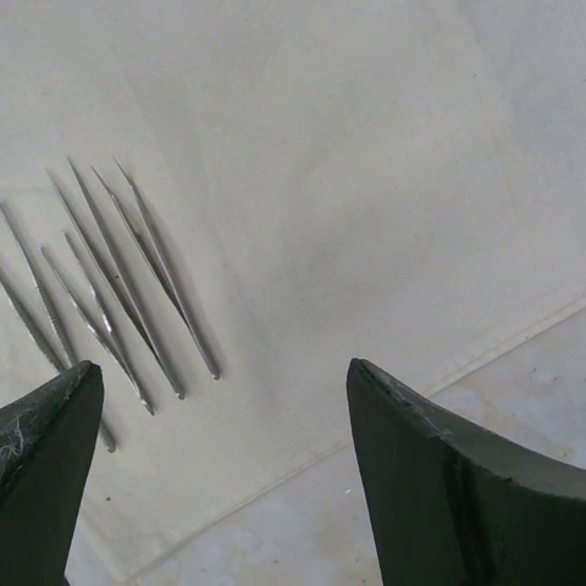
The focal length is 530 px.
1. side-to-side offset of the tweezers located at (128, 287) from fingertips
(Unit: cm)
left by 5.1 centimetres
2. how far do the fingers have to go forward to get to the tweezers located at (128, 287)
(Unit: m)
0.095 metres
